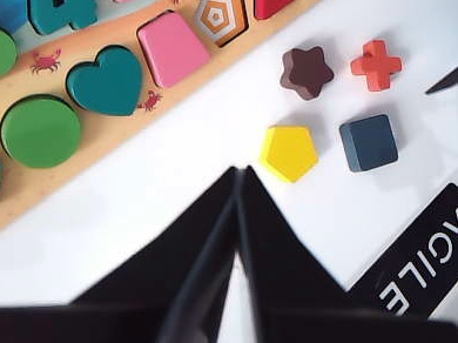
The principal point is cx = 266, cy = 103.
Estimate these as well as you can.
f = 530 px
Prompt: in camera coordinates (x right, y down, z forward), what is the position of the brown star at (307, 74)? use mm.
Response: (25, -18, 332)

Prompt: Please provide the camera-relative position of the yellow pentagon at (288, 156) as an (x, y, z) triple in mm, using the convention x right, y down, z forward.
Response: (13, 32, 317)

